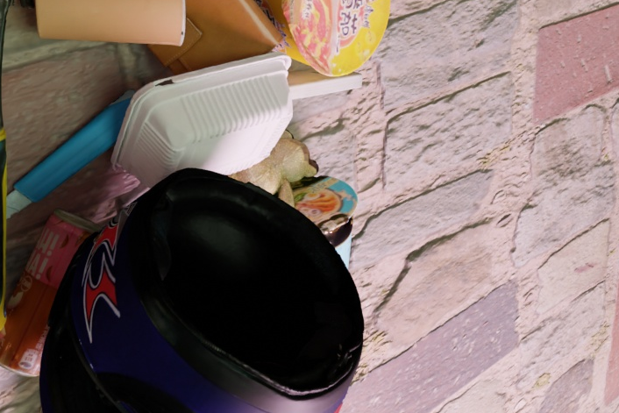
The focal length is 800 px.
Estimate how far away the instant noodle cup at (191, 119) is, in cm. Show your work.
Edge pixels: (113, 146), (292, 103)
Physical size: about 17.6 cm
Size in the image = sqrt((292 - 113)^2 + (146 - 103)^2) = 184 px
Depth = focal length * physical size / size in the image = 800 * 17.6 / 184 = 76.5 cm
